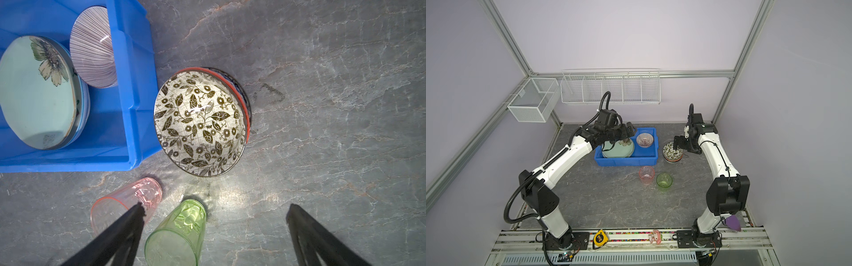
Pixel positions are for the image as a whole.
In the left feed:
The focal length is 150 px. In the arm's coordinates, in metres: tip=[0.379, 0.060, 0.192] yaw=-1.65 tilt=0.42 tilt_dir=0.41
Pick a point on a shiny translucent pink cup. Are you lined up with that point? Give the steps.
Shiny translucent pink cup: pixel (147, 191)
Where the gripper would land: (227, 169)
Gap right in the picture ≈ -0.155 m
Gap up in the picture ≈ -0.074 m
Picture right, in the arm's axes = (cos(yaw), sin(yaw)) = (cos(-1.65), sin(-1.65)) = (-0.079, -0.997)
Picture up, in the arm's axes = (-sin(yaw), cos(yaw)) = (0.997, -0.079)
Move = gap right · picture right + gap up · picture up = -0.155 · (-0.079, -0.997) + (-0.074) · (0.997, -0.079) = (-0.062, 0.160) m
Goal = tip + move = (0.379, 0.060) + (-0.062, 0.160) = (0.317, 0.220) m
Length of the move = √((-0.062)² + 0.160²) = 0.172 m
Lined up (within 0.02 m)? 0.172 ≥ 0.02, so no
